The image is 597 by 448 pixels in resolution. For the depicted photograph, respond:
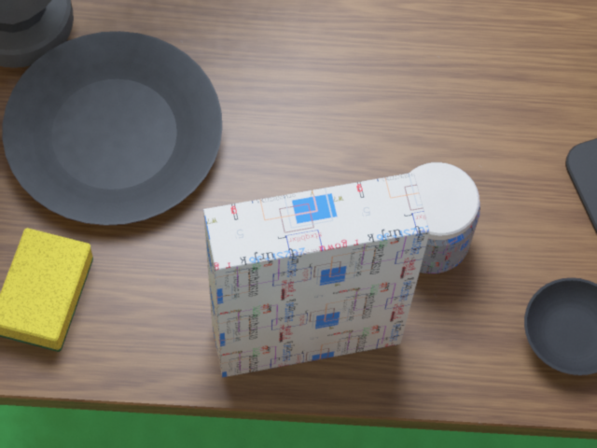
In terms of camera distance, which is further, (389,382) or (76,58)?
(76,58)

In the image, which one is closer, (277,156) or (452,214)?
(452,214)

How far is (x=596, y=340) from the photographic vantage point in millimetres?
1542

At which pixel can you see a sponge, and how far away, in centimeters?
(43,288), 151.5 centimeters

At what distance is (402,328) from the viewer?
149.4 cm

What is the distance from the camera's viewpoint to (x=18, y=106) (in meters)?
1.62

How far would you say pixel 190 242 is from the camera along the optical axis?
1.58m

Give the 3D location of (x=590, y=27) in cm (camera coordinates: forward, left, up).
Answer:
(170.5, -33.5, 22.6)

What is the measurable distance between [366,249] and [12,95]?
0.53 metres

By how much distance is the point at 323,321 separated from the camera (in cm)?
142.9

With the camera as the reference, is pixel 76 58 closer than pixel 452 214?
No

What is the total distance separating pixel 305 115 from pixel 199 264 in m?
0.21

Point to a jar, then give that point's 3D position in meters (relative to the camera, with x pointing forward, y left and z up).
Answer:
(447,215), at (1.492, -0.150, 0.009)

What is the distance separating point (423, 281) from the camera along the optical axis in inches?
61.75

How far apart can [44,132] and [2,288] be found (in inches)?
7.86

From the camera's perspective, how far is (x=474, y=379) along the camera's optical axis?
1.52 meters

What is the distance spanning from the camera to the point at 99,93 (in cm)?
164.7

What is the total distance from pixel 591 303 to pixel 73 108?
23.63 inches

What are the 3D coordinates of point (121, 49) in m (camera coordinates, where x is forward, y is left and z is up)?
(1.658, 0.197, 0.195)
